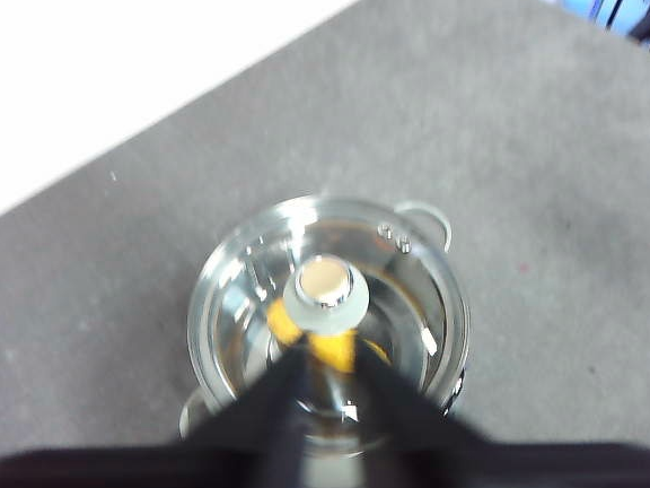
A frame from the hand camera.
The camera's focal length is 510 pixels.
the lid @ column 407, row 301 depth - 53.6 cm
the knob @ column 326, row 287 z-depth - 39.4 cm
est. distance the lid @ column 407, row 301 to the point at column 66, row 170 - 51.9 cm
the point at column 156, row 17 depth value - 68.7 cm
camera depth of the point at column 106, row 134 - 74.3 cm
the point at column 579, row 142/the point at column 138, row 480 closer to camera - the point at column 138, row 480
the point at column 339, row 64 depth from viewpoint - 82.2 cm
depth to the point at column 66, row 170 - 73.0 cm
